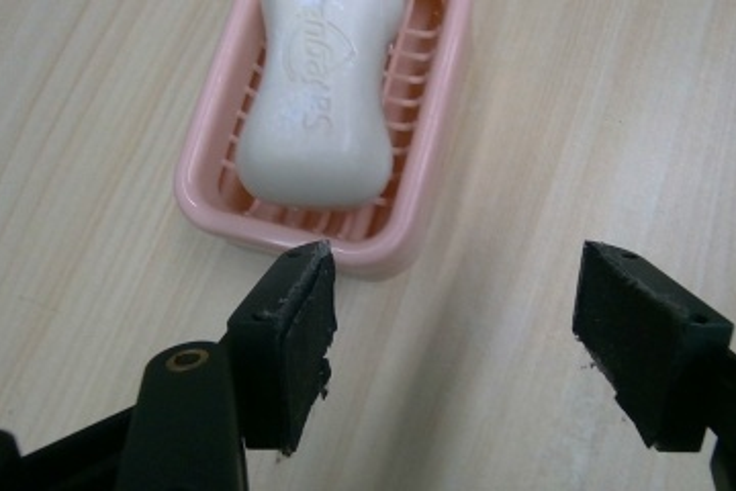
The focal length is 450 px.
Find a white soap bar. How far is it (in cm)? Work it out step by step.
Pixel: (313, 150)
Opposite edges: (257, 96), (381, 106)
Apparent size = sqrt((381 - 257)^2 + (106 - 96)^2) = 124 px
Actual size: about 3.8 cm
Distance from the camera = focal length * actual size / apparent size = 450 * 3.8 / 124 = 13.8 cm
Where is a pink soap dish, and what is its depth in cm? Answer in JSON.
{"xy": [377, 224], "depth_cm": 15.6}
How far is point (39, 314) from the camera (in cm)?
17.8
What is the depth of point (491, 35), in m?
0.187
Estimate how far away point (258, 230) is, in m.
0.147
